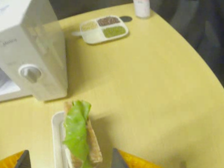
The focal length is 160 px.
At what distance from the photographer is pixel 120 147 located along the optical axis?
0.293m

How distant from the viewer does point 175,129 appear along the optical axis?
301mm

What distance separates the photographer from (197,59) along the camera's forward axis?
0.400m

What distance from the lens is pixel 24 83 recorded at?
0.301 metres

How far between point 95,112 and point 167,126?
0.536ft

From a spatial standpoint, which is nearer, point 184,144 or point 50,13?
point 184,144

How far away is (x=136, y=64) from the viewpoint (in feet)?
1.379

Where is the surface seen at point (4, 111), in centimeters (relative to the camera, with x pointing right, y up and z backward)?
(-30.1, -9.0, -37.1)

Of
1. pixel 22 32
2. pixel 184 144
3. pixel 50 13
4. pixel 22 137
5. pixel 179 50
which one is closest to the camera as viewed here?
pixel 22 32

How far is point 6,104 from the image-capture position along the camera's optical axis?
1.259 feet

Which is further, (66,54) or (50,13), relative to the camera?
(66,54)

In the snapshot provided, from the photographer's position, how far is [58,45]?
15.37 inches

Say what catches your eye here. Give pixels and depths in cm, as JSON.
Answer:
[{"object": "round pale wooden bench", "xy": [158, 103], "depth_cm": 34.3}]

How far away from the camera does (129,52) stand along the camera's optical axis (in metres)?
0.450

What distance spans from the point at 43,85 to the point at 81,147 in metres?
0.201

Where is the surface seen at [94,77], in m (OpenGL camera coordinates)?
(-0.045, 0.018, -0.411)

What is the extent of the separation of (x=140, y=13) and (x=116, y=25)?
4.48 inches

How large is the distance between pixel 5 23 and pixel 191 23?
0.875m
